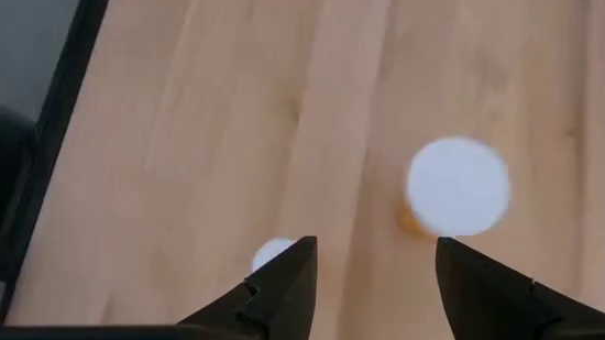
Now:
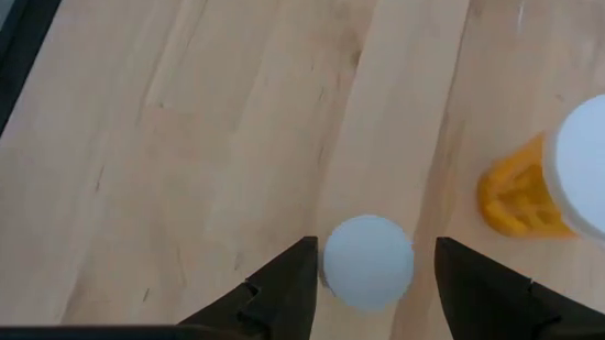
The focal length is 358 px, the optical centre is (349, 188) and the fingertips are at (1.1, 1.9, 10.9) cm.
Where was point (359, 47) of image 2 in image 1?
[298, 109]
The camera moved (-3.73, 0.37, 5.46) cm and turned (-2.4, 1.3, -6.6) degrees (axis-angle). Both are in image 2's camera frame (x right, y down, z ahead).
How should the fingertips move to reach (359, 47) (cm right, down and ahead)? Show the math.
In image 1: (298, 109)
Lens distortion: small
Corrected for the turn = (298, 109) rotated by (2.4, -1.3, 6.6) degrees = (300, 87)
Disparity in x = 300 − 359 = -59 px
Pixels from centre = 300 − 349 = -49 px
Depth = (focal length × move right − pixels from centre × move ahead) / disparity = (358 × (-3.73) − (-49) × 5.46) / (-59) = (-1335.34 − (-267.54)) / (-59) = -1067.8 / (-59) = 18.1 cm
Right of the camera = (x − centre x) × depth / focal length = (359 − 349) × 18.1 / 358 = 0.5 cm
Down from the camera = (y − centre y) × depth / focal length = (47 − 188) × 18.1 / 358 = -7.1 cm
From the fingertips = (right, down, depth) − fingertips = (0.5, -7.1, 18.1) − (1.1, 1.9, 10.9) = (-0.6, -9.0, 7.2) cm
Between the fingers? no
